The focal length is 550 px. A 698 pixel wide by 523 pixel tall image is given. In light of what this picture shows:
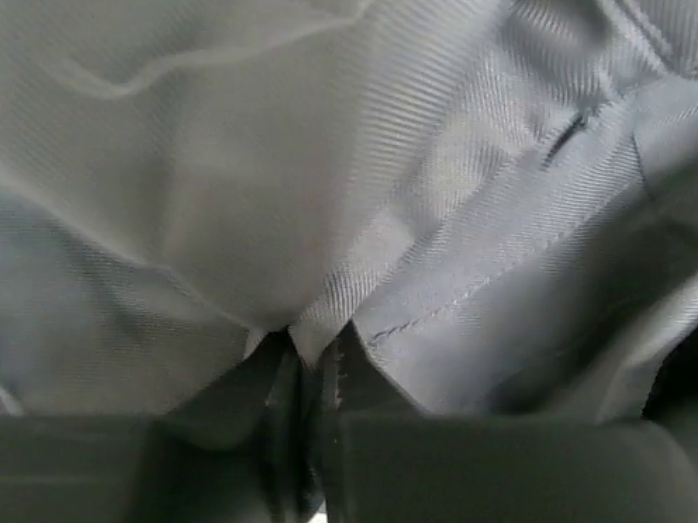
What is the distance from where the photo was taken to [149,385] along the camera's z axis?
0.130 m

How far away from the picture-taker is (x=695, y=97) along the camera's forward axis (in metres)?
0.124

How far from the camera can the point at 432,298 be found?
0.139m

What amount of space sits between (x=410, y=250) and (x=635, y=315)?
2.86 inches

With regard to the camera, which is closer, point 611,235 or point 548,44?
point 548,44

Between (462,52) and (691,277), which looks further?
(691,277)

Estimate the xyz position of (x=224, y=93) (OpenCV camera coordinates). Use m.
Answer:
(-0.023, -0.032, 0.103)

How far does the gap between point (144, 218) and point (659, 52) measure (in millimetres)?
113

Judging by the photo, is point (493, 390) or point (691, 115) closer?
point (691, 115)

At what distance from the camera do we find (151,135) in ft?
0.350

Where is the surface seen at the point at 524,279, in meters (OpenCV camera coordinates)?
(0.045, 0.005, 0.144)

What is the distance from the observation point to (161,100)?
10.4cm

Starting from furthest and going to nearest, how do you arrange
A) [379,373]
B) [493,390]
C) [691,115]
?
[493,390], [691,115], [379,373]

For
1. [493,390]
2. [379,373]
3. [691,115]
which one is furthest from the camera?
[493,390]

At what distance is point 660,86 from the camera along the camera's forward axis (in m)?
0.122

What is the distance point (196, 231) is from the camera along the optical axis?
114 mm

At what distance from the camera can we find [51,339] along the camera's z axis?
12.4 centimetres

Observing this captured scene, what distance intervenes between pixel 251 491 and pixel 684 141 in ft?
0.415

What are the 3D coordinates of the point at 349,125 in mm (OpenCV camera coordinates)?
(0, -26, 104)

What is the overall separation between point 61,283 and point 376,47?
0.274 ft

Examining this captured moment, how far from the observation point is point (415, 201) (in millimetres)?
121

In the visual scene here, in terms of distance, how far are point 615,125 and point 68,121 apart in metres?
0.116

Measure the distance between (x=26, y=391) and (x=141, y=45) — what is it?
0.084 m
